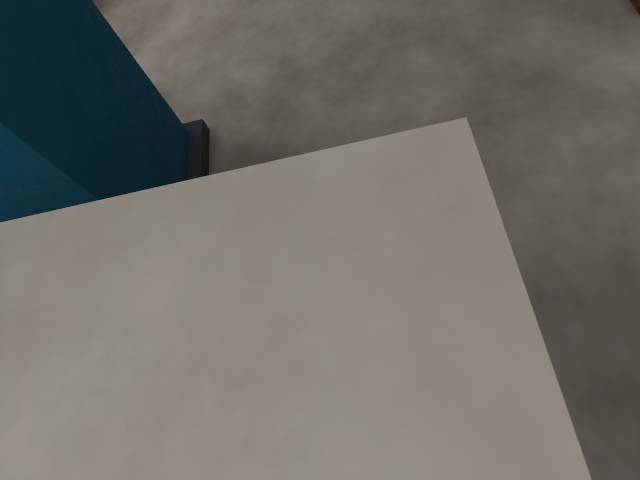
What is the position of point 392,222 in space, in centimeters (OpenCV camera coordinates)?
(7.6, -1.8, 45.8)

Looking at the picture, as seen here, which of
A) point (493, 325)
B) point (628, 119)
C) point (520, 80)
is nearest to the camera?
point (493, 325)

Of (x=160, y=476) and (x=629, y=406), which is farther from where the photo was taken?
(x=629, y=406)

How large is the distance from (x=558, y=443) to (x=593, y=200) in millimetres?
1042

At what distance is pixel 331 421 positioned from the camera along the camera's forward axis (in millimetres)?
386

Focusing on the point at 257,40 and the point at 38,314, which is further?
the point at 257,40

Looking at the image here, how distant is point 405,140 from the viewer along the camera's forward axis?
1.641 ft

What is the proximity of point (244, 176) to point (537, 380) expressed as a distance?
0.372 m

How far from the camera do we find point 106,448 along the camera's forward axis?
1.374 ft

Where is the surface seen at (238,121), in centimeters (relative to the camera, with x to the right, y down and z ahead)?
(-29.8, -43.3, 159.9)

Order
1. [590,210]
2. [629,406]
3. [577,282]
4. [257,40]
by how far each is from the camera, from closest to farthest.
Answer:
1. [629,406]
2. [577,282]
3. [590,210]
4. [257,40]

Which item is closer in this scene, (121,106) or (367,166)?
(367,166)

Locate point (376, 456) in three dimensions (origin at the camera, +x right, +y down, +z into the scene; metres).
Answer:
(0.047, 0.181, 0.366)

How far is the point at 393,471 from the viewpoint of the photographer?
359 mm

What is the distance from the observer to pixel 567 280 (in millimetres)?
1109

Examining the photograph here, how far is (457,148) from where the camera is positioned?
481mm

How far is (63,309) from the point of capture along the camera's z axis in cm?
50.0

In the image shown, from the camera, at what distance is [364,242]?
455 mm

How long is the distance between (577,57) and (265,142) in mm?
1051

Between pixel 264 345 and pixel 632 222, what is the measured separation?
3.703 ft

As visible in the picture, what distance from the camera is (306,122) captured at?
1.527m

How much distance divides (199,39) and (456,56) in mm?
1065

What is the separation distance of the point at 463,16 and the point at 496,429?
63.32 inches
